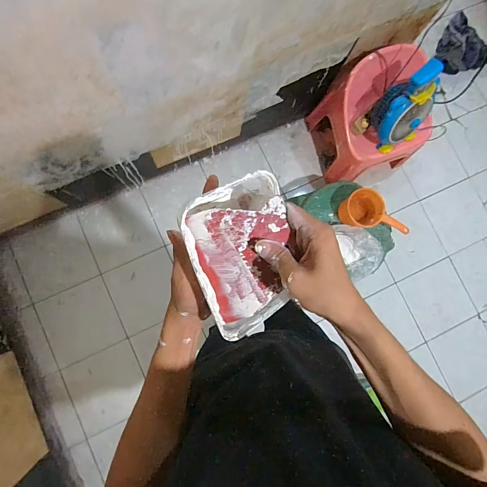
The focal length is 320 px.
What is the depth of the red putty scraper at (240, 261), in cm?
33.5
